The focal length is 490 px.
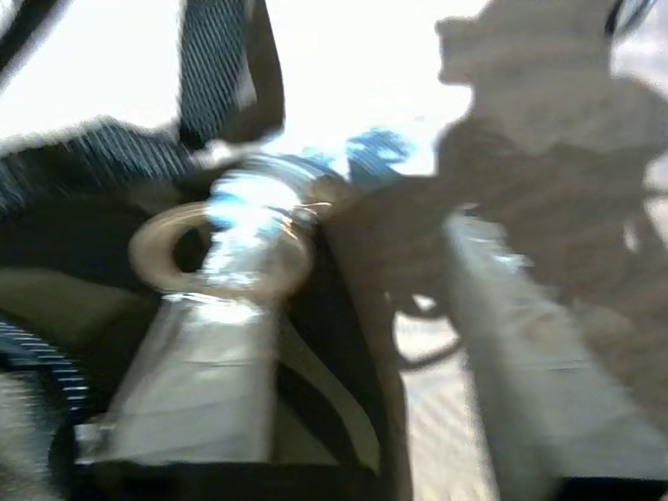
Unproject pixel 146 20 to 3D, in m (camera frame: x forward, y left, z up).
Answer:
(0.234, 0.090, 0.110)

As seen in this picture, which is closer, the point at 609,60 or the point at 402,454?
the point at 609,60

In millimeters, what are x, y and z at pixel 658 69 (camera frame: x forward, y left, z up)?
(207, -133, 74)

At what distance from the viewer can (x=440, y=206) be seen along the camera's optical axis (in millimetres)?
232

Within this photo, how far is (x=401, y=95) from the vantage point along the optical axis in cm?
22.6

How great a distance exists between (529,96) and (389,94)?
6.1cm

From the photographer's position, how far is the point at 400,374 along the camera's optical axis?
0.26 m

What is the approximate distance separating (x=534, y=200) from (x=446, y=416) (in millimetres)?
119

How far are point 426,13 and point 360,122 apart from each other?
54 millimetres

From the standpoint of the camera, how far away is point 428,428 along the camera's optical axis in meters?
0.26

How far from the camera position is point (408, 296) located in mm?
245

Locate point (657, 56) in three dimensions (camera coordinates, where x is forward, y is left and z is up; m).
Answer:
(0.206, -0.132, 0.080)

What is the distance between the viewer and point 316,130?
23.1 centimetres

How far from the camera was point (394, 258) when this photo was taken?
9.53 inches

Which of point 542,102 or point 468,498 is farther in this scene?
point 468,498

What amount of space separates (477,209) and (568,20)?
0.281 ft

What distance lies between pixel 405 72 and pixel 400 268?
9.1 cm

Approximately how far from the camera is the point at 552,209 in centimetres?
22.4

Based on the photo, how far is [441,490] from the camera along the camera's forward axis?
274 millimetres

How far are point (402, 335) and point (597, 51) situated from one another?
0.15 meters
